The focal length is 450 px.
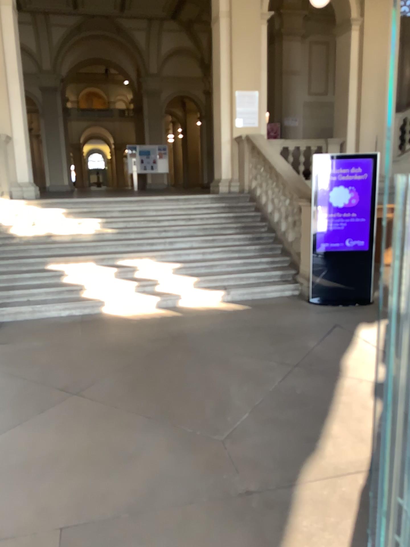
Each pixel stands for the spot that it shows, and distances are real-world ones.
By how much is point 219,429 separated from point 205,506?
26.6 inches

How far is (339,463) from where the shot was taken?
2443 millimetres

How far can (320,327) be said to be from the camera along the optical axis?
15.2 feet

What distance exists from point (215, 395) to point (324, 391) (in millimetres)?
799

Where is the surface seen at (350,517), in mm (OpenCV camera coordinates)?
(671, 1146, 2053)

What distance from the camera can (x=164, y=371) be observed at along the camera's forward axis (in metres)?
3.65

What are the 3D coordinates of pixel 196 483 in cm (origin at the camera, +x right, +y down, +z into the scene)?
(-4, 111, 230)

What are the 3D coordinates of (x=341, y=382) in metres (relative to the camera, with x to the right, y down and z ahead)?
(1.04, 0.87, 3.39)

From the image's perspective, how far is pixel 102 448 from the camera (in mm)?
2615

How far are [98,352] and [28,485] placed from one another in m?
1.82

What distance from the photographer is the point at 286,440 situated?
2662 mm

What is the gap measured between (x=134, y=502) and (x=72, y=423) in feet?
2.93

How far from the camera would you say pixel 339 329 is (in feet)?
14.9

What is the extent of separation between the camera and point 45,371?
3697 mm

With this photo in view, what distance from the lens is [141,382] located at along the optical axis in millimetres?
3461

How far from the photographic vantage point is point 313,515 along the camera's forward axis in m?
2.06
